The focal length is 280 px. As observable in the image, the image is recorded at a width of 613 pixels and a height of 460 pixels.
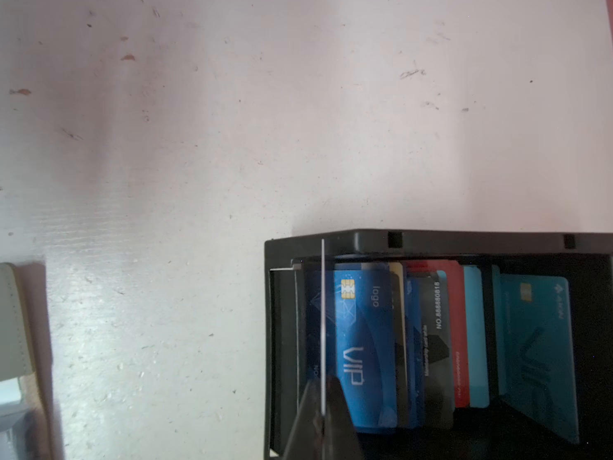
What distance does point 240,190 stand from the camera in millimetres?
189

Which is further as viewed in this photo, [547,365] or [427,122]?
[427,122]

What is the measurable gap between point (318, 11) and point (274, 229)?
0.157 m

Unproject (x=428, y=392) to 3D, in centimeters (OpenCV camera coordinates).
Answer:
(7.5, 9.4, 16.4)

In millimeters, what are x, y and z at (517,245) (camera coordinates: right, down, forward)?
(97, 7, 121)

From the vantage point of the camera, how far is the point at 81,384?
0.167m

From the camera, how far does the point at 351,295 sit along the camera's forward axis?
169 millimetres

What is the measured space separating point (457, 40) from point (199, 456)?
0.335 m

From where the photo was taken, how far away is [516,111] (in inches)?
8.69

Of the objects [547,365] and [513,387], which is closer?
[547,365]

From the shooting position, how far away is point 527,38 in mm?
230

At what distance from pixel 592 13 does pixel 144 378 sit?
1.494 ft

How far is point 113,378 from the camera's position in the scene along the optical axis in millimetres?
169

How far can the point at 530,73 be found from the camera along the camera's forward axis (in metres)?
0.227

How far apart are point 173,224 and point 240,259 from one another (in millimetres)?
46

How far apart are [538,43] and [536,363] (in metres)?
0.246

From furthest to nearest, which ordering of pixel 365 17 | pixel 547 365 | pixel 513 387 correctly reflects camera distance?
pixel 365 17 → pixel 513 387 → pixel 547 365

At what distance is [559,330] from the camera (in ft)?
0.487

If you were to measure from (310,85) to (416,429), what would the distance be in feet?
0.736

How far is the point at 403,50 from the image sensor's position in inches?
8.46

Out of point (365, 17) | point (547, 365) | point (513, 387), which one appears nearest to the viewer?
point (547, 365)

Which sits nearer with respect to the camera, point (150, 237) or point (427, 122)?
point (150, 237)

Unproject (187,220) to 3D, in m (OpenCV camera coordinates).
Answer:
(-0.076, -0.006, 0.183)
